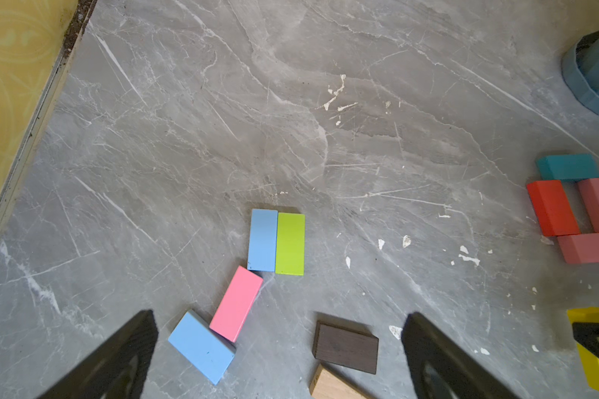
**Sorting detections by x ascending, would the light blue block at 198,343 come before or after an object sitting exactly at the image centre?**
before

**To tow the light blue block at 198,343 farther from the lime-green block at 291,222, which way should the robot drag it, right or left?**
left

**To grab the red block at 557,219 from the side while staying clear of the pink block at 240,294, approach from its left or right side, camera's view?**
right

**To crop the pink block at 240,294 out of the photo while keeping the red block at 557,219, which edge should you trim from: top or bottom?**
bottom

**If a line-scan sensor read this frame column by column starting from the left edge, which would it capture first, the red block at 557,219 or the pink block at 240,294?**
the pink block

